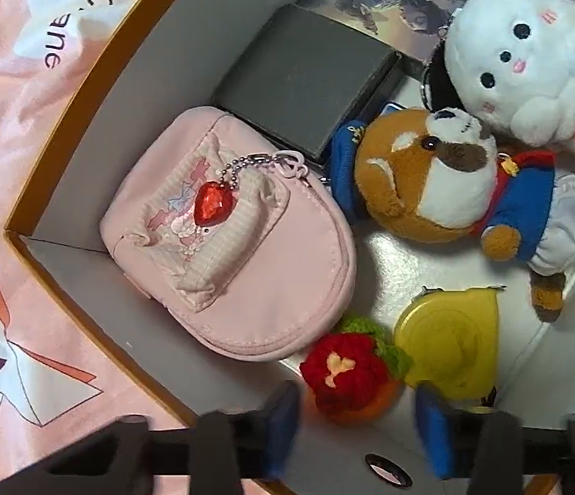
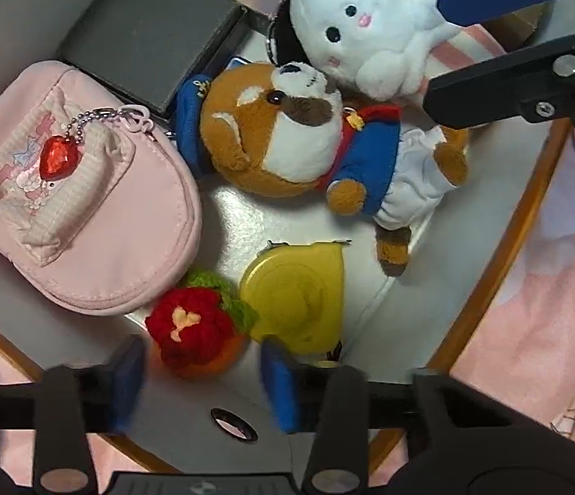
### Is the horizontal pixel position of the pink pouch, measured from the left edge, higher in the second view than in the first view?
no

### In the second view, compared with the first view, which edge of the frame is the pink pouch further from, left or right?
right

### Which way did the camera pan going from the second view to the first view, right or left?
left

